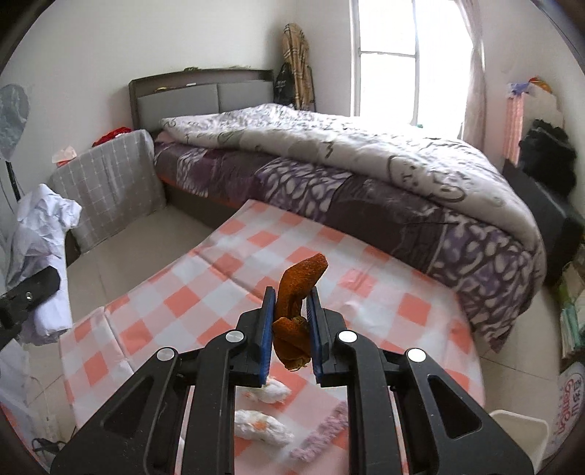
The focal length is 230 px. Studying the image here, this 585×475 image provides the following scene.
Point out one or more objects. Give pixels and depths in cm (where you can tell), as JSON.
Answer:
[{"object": "curled orange peel", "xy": [298, 292], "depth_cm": 10.2}, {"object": "pink scrap", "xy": [322, 434]}]

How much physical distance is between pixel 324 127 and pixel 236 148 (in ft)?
1.833

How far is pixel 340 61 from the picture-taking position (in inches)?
74.94

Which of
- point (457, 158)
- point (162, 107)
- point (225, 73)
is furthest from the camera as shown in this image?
point (225, 73)

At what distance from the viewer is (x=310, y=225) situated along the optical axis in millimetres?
530

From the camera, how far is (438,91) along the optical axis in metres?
1.546

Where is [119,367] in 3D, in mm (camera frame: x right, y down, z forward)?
(-276, 203, 233)

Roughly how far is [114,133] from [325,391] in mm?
1690

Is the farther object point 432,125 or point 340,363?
point 432,125

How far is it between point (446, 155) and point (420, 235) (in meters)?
0.636

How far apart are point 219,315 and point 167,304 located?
0.108 metres

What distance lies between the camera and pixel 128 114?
1121 millimetres

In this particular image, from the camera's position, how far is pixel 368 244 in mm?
471

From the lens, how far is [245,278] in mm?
398

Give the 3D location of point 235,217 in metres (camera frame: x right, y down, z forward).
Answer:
(-0.156, -0.061, 0.600)

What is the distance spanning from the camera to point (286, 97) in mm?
2034

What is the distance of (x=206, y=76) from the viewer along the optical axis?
4.706 ft

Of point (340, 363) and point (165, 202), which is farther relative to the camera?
point (165, 202)
